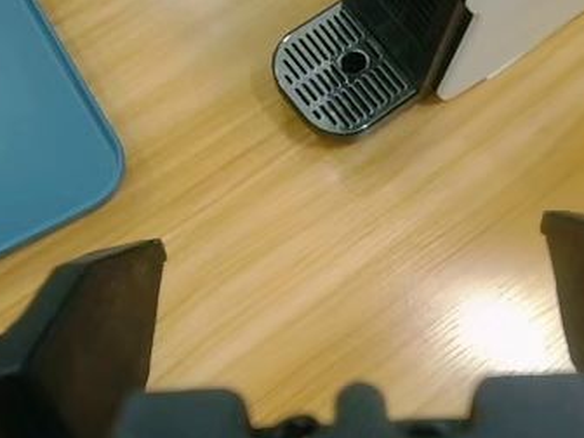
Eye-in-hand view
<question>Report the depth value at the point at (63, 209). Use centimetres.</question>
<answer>Its depth is about 34.8 centimetres.</answer>
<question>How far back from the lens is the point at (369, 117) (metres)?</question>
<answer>Maybe 0.350 metres.</answer>
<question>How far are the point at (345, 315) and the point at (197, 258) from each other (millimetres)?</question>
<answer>About 103 millimetres apart.</answer>
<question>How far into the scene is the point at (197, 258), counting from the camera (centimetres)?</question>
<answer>Roughly 34.1 centimetres from the viewpoint.</answer>
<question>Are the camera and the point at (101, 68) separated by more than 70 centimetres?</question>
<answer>No</answer>
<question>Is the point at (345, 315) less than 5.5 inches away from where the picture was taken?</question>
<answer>No</answer>
